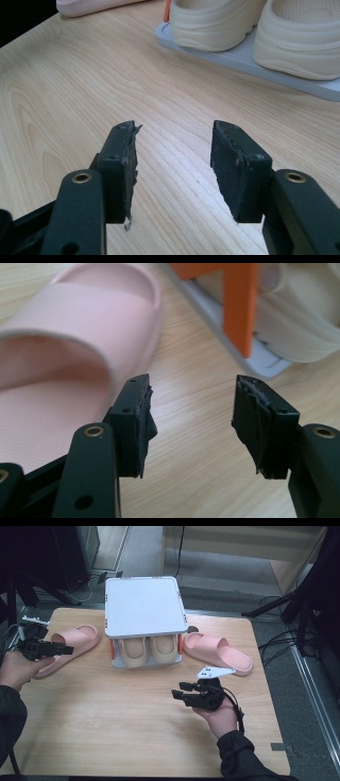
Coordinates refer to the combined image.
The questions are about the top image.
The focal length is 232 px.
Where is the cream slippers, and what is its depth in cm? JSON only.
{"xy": [218, 18], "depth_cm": 22.2}
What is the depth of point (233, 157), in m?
0.081
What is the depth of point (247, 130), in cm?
20.4
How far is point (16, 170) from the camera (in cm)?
24.9
